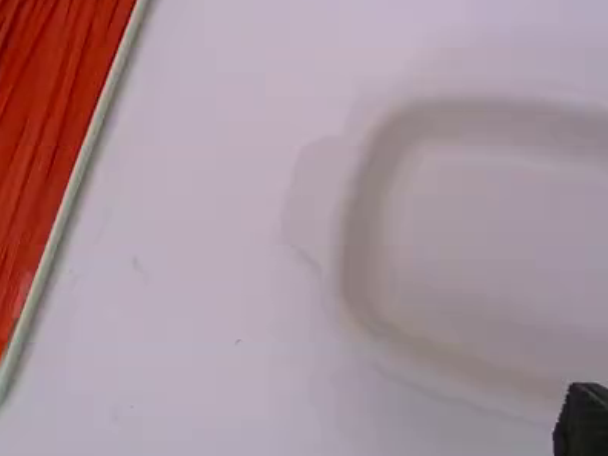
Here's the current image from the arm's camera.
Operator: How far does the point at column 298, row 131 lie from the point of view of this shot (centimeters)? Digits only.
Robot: 34
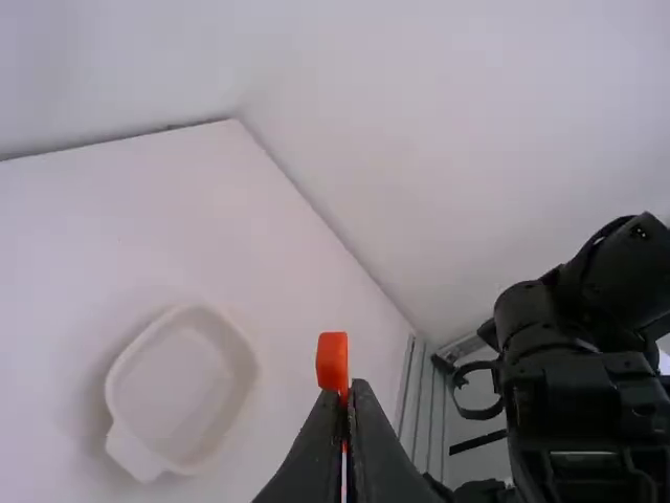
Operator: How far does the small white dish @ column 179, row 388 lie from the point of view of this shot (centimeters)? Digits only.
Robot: 46
